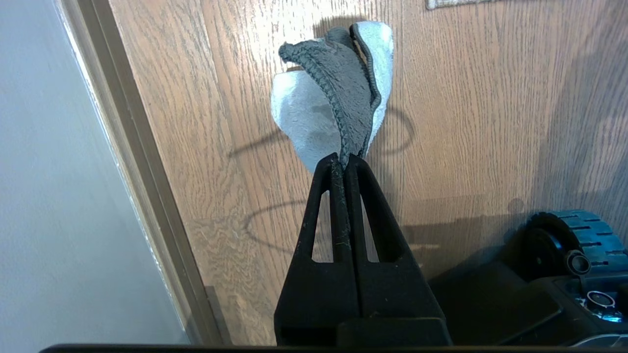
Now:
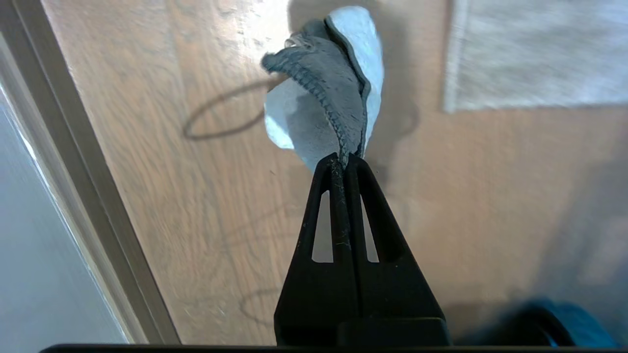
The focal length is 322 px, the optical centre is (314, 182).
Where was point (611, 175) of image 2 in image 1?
[595, 69]
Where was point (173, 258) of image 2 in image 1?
[190, 174]
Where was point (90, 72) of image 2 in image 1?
out of view
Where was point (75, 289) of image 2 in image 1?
[106, 176]
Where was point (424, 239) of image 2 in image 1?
[422, 148]
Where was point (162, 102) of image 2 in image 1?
[180, 13]
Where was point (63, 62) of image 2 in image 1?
out of view
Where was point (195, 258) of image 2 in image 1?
[210, 173]
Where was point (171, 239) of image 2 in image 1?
[189, 154]
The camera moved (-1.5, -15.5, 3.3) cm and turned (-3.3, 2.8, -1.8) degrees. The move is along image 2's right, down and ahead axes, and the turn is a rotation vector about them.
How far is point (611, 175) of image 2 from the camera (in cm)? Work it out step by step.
Match in image 1: (595, 69)
Lens distortion: small
With the camera's turn undone = (595, 69) rotated by (3.3, -2.8, 1.8) degrees = (577, 61)
Disparity in y = 61 − 175 = -114 px
Pixels from centre = 61 − 182 = -121 px
Depth = (focal length × move down − pixels from centre × move ahead) ÷ disparity = (322 × (-15.5) − (-121) × 3.3) ÷ (-114) = (-4991 − (-399.3)) ÷ (-114) = -4591.7 ÷ (-114) = 40.3 cm
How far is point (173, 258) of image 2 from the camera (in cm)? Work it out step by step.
Match in image 1: (190, 174)
Lens distortion: small
With the camera's turn undone = (190, 174) rotated by (3.3, -2.8, 1.8) degrees = (172, 151)
Disparity in y = 151 − 258 = -107 px
Pixels from centre = 151 − 182 = -31 px
Depth = (focal length × move down − pixels from centre × move ahead) ÷ disparity = (322 × (-15.5) − (-31) × 3.3) ÷ (-107) = (-4991 − (-102.3)) ÷ (-107) = -4888.7 ÷ (-107) = 45.7 cm
